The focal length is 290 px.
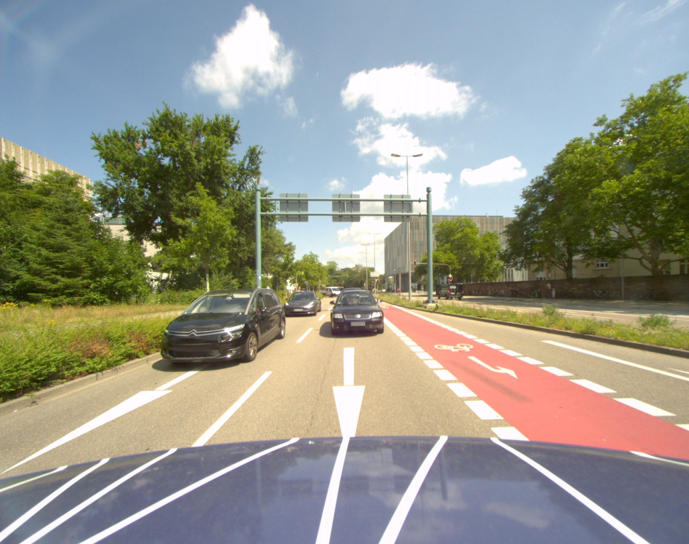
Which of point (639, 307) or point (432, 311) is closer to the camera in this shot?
point (432, 311)

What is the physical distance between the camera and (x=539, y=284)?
36.6m

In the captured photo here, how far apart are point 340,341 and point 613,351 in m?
6.72

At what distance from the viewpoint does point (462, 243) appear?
54801 mm

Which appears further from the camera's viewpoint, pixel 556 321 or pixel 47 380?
pixel 556 321

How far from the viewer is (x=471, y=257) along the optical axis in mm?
53861

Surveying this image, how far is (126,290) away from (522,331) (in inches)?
816

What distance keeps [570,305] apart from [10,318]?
3620 centimetres

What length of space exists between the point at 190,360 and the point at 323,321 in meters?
9.37

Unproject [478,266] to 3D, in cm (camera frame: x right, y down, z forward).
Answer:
(2825, -109, 6055)

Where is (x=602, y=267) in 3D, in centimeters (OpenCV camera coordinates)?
(4163, -72, 4632)

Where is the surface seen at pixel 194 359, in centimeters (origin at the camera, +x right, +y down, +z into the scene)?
(-285, 168, 540)

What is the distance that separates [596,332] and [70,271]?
78.9 feet

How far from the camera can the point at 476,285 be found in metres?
49.9

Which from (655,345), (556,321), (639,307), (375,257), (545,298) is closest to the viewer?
(655,345)

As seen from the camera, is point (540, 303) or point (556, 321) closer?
point (556, 321)

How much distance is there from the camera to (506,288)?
139ft

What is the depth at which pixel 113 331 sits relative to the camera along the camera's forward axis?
21.6 feet

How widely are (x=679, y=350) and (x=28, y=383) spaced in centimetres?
1157

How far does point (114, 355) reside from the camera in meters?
5.73

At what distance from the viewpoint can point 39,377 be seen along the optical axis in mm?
4387

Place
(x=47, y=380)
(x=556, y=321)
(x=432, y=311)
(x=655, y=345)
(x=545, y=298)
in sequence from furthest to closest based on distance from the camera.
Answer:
(x=545, y=298)
(x=432, y=311)
(x=556, y=321)
(x=655, y=345)
(x=47, y=380)

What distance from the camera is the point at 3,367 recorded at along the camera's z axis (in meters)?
4.09
